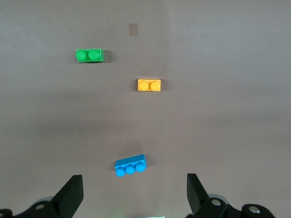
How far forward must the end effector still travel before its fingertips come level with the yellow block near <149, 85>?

34.7 cm

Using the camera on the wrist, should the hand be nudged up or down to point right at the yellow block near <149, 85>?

Up

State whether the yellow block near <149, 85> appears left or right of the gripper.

Right

